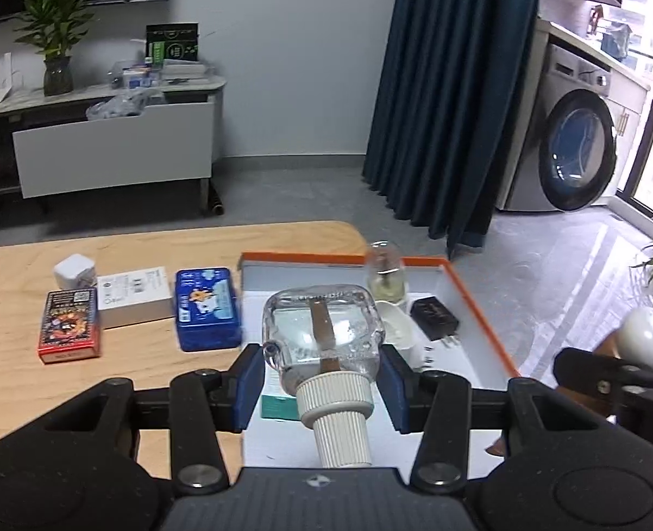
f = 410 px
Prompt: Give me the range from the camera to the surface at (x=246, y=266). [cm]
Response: Approx. 42.1cm.

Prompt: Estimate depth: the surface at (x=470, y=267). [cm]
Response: Approx. 132.8cm.

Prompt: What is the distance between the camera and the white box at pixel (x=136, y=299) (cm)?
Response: Approx. 36.5cm.

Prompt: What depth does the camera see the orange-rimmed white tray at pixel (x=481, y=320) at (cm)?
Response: Approx. 37.6cm.

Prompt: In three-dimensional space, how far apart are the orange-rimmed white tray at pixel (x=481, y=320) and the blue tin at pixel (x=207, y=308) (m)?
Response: Approx. 0.261m.

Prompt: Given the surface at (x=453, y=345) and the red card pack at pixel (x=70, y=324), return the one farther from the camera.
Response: The surface at (x=453, y=345).

